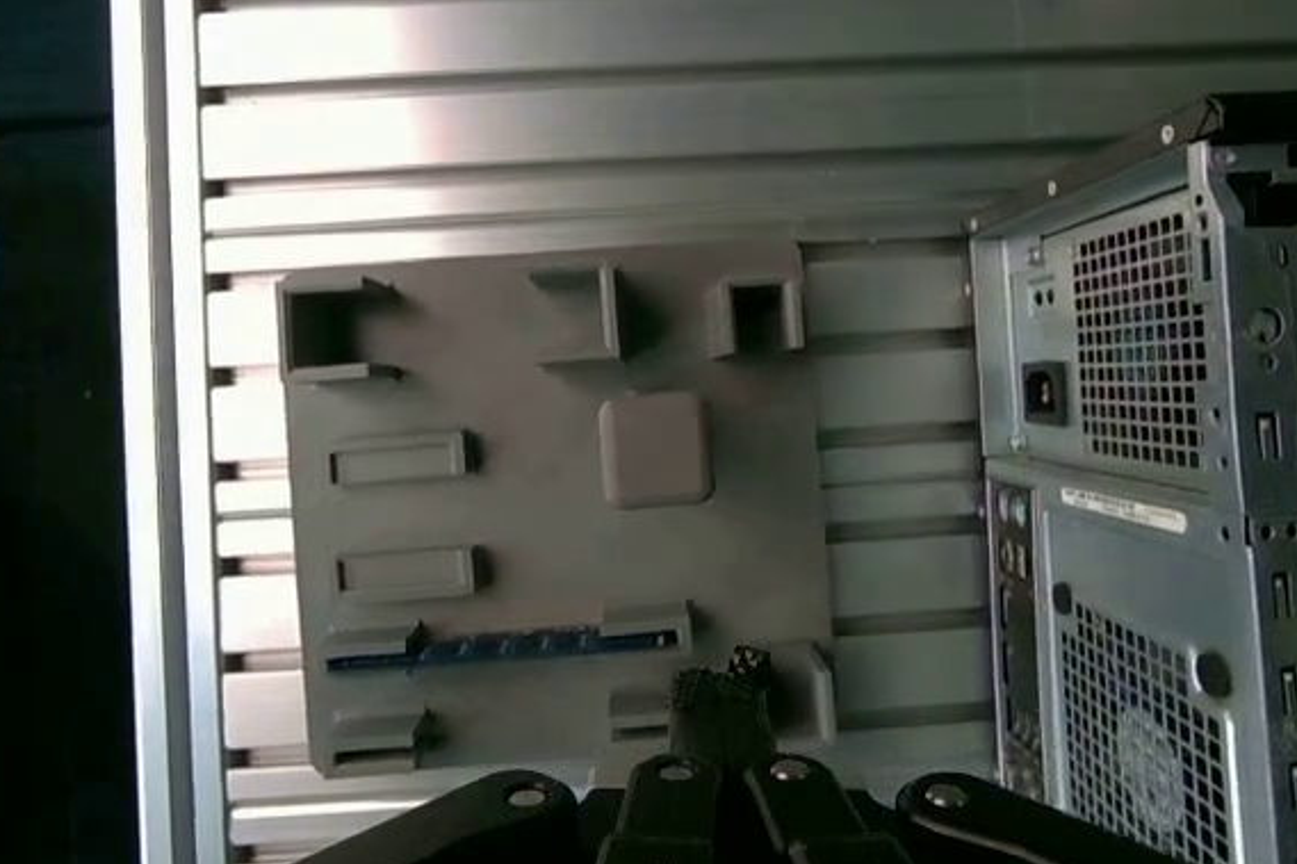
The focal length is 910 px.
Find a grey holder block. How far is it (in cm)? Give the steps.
Position in the image: (755, 315)
Edges: (707, 318), (803, 318)
Span in the image = 803 - 707 = 96 px
Real span ~ 3.6 cm
Depth = focal length * real span / span in the image = 910 * 3.6 / 96 = 34.1 cm
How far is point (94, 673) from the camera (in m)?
1.162
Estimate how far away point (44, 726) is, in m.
1.160
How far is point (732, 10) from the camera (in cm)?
38.7
